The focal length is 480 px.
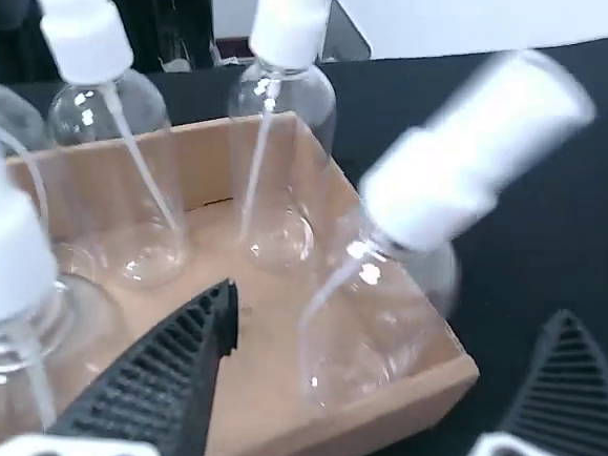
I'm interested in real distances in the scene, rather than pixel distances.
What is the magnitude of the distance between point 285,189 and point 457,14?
23.36 inches

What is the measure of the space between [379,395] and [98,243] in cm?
14.9

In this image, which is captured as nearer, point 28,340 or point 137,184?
point 28,340

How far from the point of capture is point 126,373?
9.4 centimetres

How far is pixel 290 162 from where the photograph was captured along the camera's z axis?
0.198 metres

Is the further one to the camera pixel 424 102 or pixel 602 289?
pixel 424 102

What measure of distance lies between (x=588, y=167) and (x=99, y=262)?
0.283 metres

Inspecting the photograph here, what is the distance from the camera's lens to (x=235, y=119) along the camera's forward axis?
0.186m

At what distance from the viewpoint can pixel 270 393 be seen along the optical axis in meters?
0.189

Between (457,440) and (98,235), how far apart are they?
17.4cm

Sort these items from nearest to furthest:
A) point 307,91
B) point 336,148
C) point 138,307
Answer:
point 307,91 → point 138,307 → point 336,148

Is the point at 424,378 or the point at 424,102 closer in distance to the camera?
the point at 424,378

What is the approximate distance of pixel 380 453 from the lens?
181mm

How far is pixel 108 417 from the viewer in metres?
0.085

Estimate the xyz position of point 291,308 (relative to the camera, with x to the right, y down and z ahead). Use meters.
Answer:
(-0.006, 0.036, 0.214)

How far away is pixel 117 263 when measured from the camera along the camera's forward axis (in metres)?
0.224

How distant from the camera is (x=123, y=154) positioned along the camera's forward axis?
0.578 feet

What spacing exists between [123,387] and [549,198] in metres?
0.257

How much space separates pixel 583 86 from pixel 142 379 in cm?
37.2

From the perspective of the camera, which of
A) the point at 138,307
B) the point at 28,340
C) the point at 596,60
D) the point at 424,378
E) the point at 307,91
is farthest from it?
the point at 596,60

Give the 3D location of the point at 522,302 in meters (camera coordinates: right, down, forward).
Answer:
(0.101, 0.034, 0.227)

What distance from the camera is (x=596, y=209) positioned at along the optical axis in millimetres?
272

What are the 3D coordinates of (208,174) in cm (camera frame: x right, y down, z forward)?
(-4.8, -2.7, 23.7)
